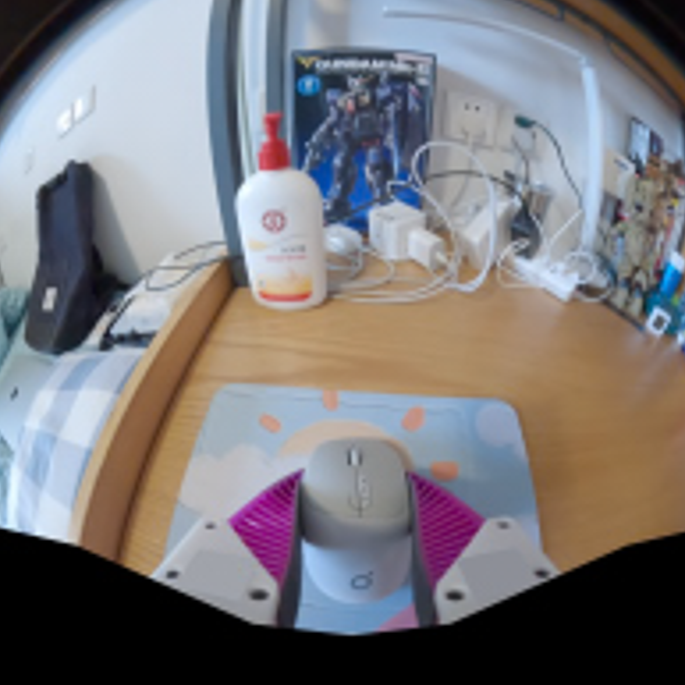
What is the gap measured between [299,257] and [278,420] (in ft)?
0.494

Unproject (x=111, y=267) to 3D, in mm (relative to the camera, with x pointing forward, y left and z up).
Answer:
(624, 605, 201)

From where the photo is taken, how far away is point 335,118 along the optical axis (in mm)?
333

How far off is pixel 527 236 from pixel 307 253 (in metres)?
0.274

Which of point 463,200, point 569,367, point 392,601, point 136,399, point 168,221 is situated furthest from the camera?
point 168,221

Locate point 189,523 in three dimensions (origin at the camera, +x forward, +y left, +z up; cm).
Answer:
(17.2, 11.0, -12.7)

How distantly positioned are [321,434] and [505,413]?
0.154 m

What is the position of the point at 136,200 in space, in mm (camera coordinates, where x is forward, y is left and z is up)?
(501, 444, 309)

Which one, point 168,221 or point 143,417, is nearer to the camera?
point 143,417

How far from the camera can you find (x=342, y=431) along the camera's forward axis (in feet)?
0.752

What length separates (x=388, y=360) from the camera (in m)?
0.281

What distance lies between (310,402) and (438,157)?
41.9 cm

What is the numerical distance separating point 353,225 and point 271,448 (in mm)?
345

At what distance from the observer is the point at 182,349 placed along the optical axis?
276mm

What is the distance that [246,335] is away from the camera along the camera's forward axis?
0.309 m

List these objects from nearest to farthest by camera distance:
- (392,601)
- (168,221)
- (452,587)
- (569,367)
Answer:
1. (452,587)
2. (392,601)
3. (569,367)
4. (168,221)

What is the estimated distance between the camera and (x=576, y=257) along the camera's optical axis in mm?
408

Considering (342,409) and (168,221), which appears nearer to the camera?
(342,409)

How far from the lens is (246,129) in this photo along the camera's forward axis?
1.285ft

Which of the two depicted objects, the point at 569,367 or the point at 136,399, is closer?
the point at 136,399

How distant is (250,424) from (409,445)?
126 mm

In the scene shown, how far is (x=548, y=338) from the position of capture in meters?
0.299

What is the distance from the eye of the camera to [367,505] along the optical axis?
119mm
